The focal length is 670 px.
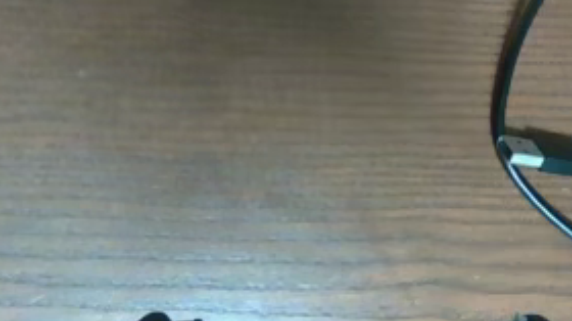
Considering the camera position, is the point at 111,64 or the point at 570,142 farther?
the point at 570,142

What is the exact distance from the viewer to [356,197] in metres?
0.226

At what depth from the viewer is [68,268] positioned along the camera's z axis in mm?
215

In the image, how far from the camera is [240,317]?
0.222 m

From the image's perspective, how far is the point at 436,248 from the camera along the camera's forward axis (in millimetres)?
230

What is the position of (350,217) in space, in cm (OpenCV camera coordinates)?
(2.2, 1.9, 22.6)

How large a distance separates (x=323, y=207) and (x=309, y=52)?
5.3cm

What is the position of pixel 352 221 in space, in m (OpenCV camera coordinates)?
(0.023, 0.021, 0.226)

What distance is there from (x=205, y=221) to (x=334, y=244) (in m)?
0.043

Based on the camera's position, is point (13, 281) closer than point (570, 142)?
Yes

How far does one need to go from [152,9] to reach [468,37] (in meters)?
0.109

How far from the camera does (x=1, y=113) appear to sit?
21.2 centimetres

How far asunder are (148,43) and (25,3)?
0.039 metres

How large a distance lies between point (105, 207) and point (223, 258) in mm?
41

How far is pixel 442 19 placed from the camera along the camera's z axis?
9.04 inches

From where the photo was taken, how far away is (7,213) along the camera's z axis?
0.696 ft

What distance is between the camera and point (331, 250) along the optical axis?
0.739ft

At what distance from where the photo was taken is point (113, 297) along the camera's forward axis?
217 millimetres

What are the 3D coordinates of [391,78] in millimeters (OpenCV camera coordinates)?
(37, -28, 227)

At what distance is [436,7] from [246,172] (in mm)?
88
